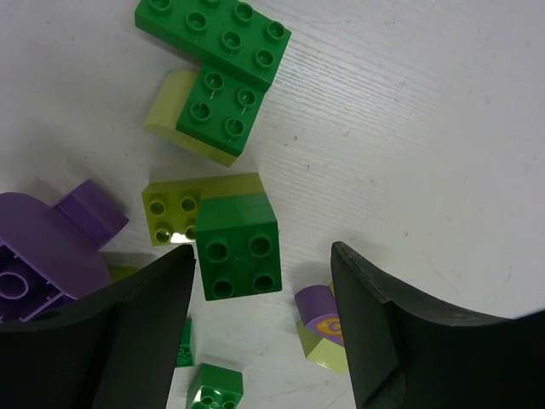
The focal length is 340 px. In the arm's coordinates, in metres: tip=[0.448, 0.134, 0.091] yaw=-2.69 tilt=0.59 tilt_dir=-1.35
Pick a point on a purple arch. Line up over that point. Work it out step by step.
Purple arch: pixel (43, 256)
Going straight down, the gripper lands at: (262, 250)
Offset right in the picture ≈ -0.092 m
Offset up in the picture ≈ 0.002 m
Picture right, in the arm's axes = (cos(yaw), sin(yaw)) = (cos(-2.69), sin(-2.69)) = (-0.900, -0.436)
Picture up, in the arm's axes = (-sin(yaw), cos(yaw)) = (0.436, -0.900)
Move = offset right * picture right + offset up * picture up = -0.092 * (-0.900, -0.436) + 0.002 * (0.436, -0.900) = (0.084, 0.038) m
New position = tip + move = (0.448, 0.134) + (0.084, 0.038) = (0.532, 0.172) m
Distance to move = sqrt(0.084^2 + 0.038^2) = 0.092 m
Lined up already (within 0.02 m)? 0.092 >= 0.02, so no
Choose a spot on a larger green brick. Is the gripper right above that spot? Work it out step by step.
Larger green brick: pixel (215, 32)
Going straight down, the gripper lands at: (262, 250)
Offset right in the picture ≈ -0.015 m
Offset up in the picture ≈ 0.093 m
Picture right, in the arm's axes = (cos(yaw), sin(yaw)) = (cos(-2.69), sin(-2.69)) = (-0.900, -0.436)
Picture up, in the arm's axes = (-sin(yaw), cos(yaw)) = (0.436, -0.900)
Move = offset right * picture right + offset up * picture up = -0.015 * (-0.900, -0.436) + 0.093 * (0.436, -0.900) = (0.054, -0.077) m
New position = tip + move = (0.448, 0.134) + (0.054, -0.077) = (0.502, 0.057) m
Distance to move = sqrt(0.054^2 + (-0.077)^2) = 0.094 m
Lined up (within 0.02 m)? 0.094 >= 0.02, so no
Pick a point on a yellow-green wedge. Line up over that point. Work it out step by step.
Yellow-green wedge: pixel (170, 103)
Going straight down, the gripper lands at: (262, 250)
Offset right in the picture ≈ -0.037 m
Offset up in the picture ≈ 0.063 m
Picture right, in the arm's axes = (cos(yaw), sin(yaw)) = (cos(-2.69), sin(-2.69)) = (-0.900, -0.436)
Picture up, in the arm's axes = (-sin(yaw), cos(yaw)) = (0.436, -0.900)
Move = offset right * picture right + offset up * picture up = -0.037 * (-0.900, -0.436) + 0.063 * (0.436, -0.900) = (0.061, -0.041) m
New position = tip + move = (0.448, 0.134) + (0.061, -0.041) = (0.509, 0.093) m
Distance to move = sqrt(0.061^2 + (-0.041)^2) = 0.073 m
Lined up already (within 0.02 m)? 0.073 >= 0.02, so no
